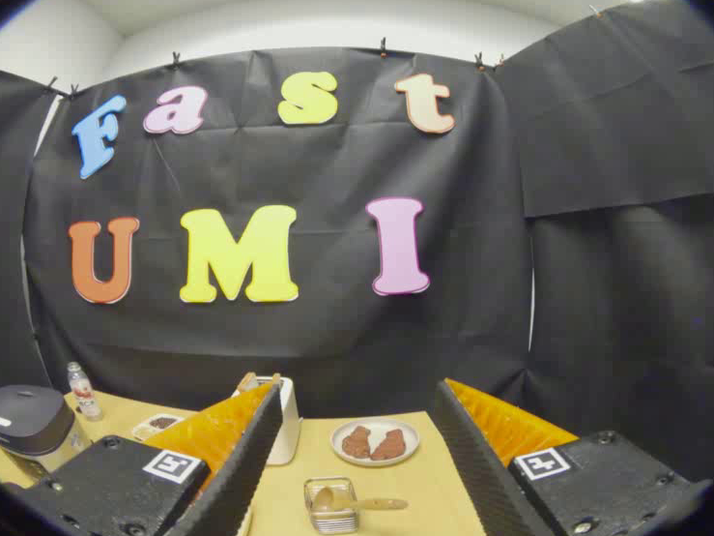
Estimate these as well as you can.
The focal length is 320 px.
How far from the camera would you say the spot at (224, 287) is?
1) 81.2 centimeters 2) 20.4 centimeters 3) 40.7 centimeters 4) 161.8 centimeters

1

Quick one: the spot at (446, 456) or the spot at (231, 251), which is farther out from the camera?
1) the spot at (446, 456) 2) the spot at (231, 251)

2

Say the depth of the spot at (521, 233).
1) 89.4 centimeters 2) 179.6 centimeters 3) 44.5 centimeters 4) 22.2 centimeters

1

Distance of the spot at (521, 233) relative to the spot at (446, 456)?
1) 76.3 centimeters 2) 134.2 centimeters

1

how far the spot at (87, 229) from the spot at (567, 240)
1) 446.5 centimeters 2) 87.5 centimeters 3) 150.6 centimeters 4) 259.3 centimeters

3

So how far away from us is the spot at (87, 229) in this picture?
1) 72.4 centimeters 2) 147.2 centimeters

1

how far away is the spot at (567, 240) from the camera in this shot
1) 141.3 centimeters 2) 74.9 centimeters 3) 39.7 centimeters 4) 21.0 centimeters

2

